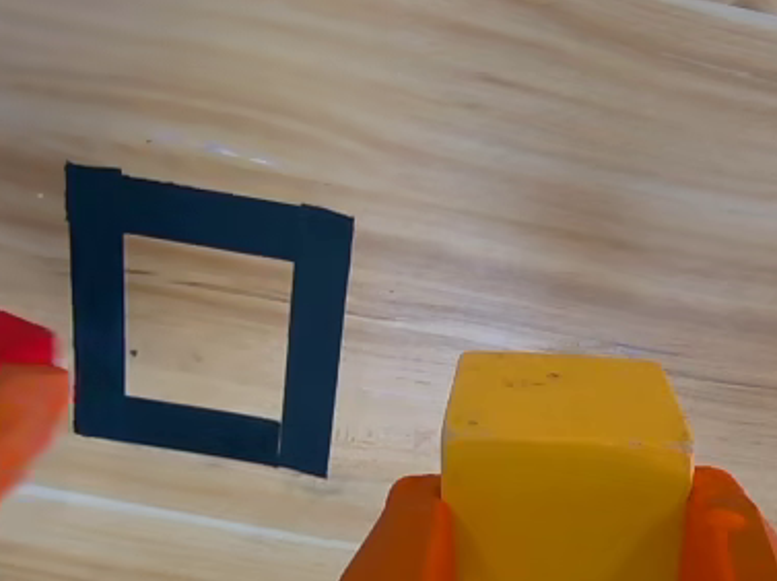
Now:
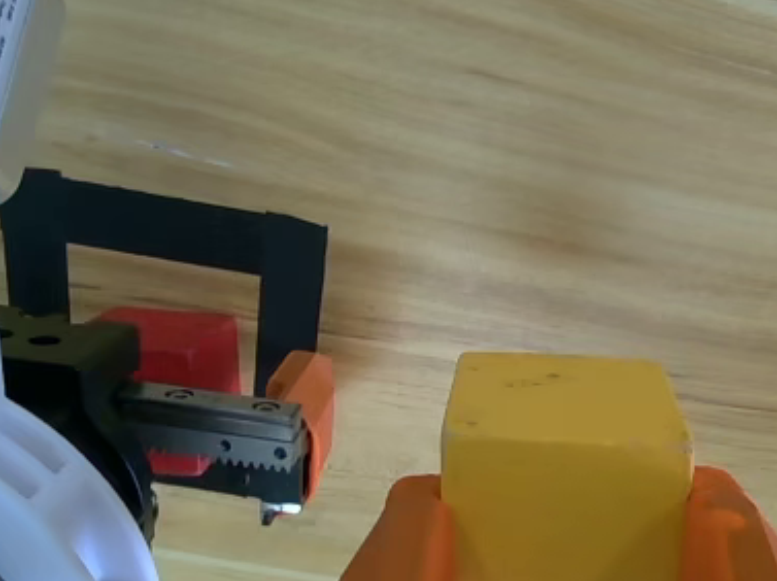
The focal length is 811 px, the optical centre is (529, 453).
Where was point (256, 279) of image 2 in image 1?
[290, 265]
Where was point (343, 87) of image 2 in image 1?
[369, 93]
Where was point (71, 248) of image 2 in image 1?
[127, 237]
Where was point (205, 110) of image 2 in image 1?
[248, 114]
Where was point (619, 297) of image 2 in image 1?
[617, 281]
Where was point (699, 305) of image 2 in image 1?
[690, 288]
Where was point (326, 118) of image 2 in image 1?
[354, 120]
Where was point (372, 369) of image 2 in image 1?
[392, 348]
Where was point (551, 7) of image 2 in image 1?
[552, 20]
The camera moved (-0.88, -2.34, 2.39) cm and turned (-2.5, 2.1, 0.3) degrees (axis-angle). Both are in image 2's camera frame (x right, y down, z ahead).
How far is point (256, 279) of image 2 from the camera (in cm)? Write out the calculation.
Same point in image 1: (290, 265)
Lens distortion: small
Corrected for the turn = (290, 265) rotated by (2.5, -2.1, -0.3) degrees = (253, 226)
Disparity in y = 226 - 279 = -53 px
Pixels from centre = 226 - 453 = -227 px
Depth = (focal length * move down - pixels from centre * move ahead) / disparity = (811 * (-2.34) - (-227) * 2.39) / (-53) = (-1897.74 - (-542.53)) / (-53) = -1355.21 / (-53) = 25.6 cm
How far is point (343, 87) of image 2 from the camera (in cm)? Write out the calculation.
Same point in image 1: (369, 93)
Lens distortion: small
Corrected for the turn = (369, 93) rotated by (2.5, -2.1, -0.3) degrees = (332, 48)
Disparity in y = 48 - 87 = -39 px
Pixels from centre = 48 - 453 = -405 px
Depth = (focal length * move down - pixels from centre * move ahead) / disparity = (811 * (-2.34) - (-405) * 2.39) / (-39) = (-1897.74 - (-967.95)) / (-39) = -929.79 / (-39) = 23.8 cm
